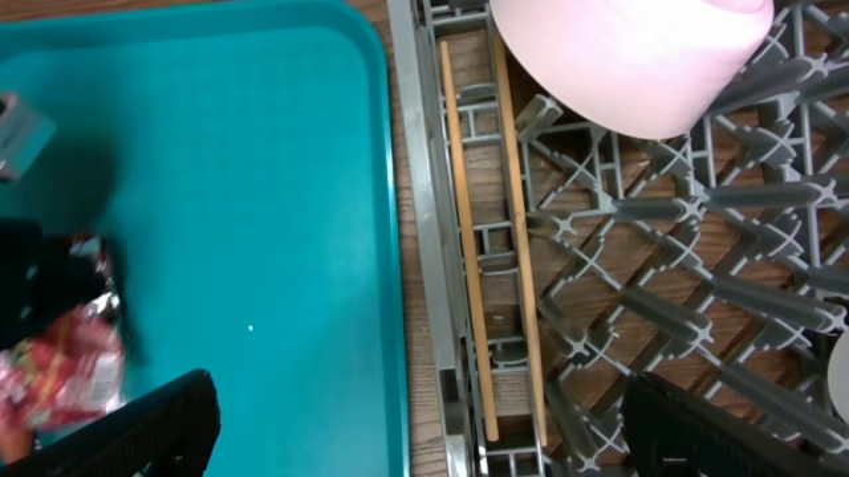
The teal tray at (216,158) is how far from the camera? Use inches. Tell me briefly. I'd estimate 11.3 inches.
How far left or right should I steer the arm to line up with the teal tray? Use inches. Tell me briefly. My estimate is 5.4 inches left.
